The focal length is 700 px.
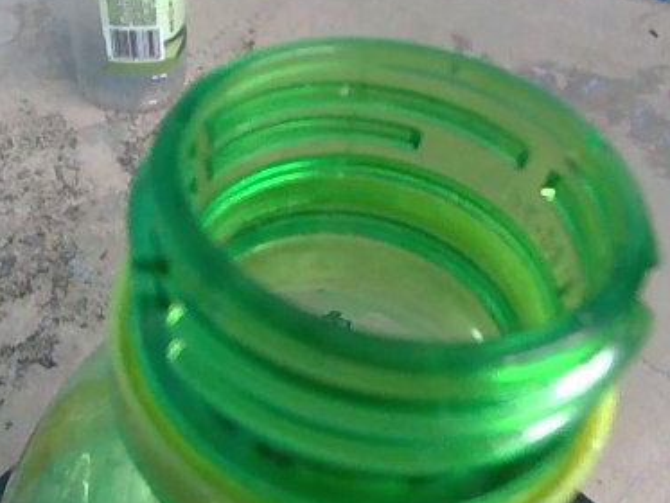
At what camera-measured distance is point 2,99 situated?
38.7cm

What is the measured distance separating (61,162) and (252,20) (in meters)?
0.185

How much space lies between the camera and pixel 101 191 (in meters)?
0.346

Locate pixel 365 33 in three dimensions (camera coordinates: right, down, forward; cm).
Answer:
(2.0, -14.9, 47.9)

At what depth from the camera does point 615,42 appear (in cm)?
50.5

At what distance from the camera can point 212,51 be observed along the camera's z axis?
1.456 feet

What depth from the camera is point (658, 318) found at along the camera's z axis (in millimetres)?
331

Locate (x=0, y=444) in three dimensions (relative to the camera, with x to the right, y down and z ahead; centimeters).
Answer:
(-12.3, 7.1, 25.0)

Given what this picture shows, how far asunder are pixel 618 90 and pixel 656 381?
0.742 ft

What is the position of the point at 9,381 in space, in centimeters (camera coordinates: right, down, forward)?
(-12.9, 5.2, 26.8)

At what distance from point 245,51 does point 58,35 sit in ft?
0.402

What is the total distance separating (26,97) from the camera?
1.281 ft

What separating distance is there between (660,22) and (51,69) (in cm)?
43.3

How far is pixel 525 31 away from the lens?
1.649 feet

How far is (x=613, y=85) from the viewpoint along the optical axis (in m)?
0.465

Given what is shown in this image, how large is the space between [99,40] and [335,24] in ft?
0.599

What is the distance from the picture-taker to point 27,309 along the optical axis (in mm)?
291
